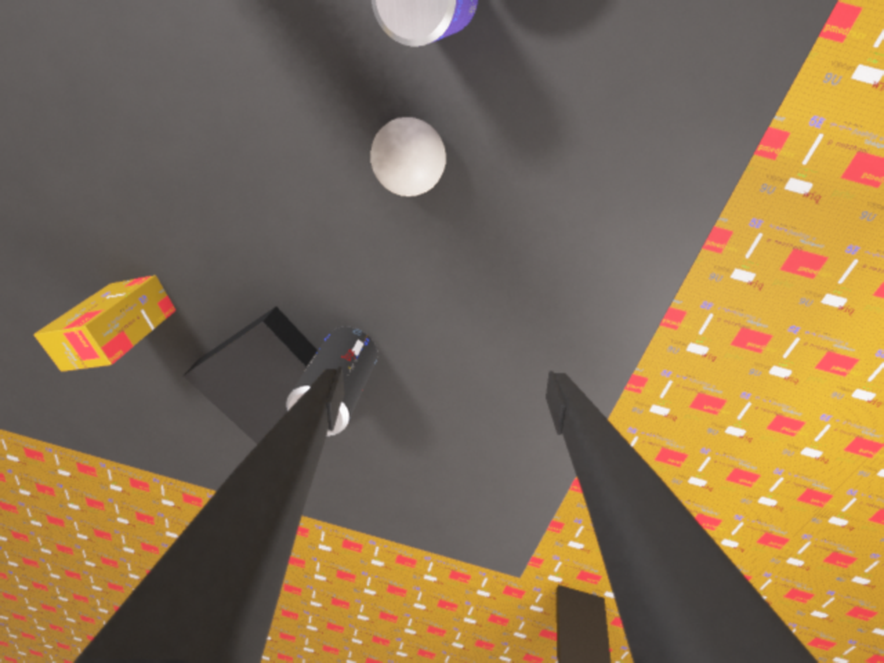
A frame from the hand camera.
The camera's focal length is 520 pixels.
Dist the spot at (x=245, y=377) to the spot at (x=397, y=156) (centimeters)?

35.1

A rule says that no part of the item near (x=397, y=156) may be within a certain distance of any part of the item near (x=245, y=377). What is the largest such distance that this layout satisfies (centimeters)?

22.3

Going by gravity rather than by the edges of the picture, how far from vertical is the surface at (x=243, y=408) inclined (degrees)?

90

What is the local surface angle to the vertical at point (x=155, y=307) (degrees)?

0

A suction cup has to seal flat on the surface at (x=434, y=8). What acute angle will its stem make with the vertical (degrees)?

0

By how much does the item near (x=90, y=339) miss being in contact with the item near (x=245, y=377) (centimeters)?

6.5

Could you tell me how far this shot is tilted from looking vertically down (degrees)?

34

